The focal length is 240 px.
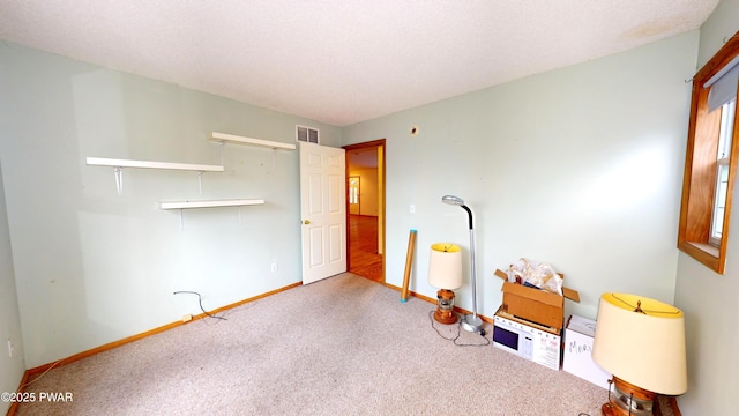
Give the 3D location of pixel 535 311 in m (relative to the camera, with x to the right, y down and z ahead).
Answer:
(1.30, 0.81, 1.89)

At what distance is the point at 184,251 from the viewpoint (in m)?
2.38

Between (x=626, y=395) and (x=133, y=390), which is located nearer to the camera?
(x=626, y=395)

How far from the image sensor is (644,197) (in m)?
1.67

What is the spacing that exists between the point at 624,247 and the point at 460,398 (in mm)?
1603

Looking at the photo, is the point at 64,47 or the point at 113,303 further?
the point at 113,303

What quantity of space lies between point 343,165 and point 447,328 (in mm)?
2579

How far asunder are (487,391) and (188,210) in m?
2.96

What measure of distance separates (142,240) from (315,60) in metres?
2.18

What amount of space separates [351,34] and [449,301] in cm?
246

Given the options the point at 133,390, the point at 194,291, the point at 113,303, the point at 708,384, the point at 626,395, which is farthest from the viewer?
the point at 194,291

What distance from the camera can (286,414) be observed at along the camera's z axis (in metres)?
1.44

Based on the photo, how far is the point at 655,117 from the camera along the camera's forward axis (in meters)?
1.62

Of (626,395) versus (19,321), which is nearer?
(626,395)

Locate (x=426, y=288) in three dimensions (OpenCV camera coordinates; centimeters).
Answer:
(70, 99, 296)

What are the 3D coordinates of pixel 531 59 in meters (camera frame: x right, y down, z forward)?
(1.25, -1.14, 1.85)

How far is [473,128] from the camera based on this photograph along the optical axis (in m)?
2.46

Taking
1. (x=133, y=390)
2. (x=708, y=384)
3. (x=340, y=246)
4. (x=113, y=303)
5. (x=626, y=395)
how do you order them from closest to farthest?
1. (x=708, y=384)
2. (x=626, y=395)
3. (x=133, y=390)
4. (x=113, y=303)
5. (x=340, y=246)

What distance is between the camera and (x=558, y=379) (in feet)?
5.57

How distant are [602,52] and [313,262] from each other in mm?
3550

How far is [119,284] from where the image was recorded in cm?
206

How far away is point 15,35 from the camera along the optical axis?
1535 millimetres

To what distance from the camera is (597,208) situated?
1848mm
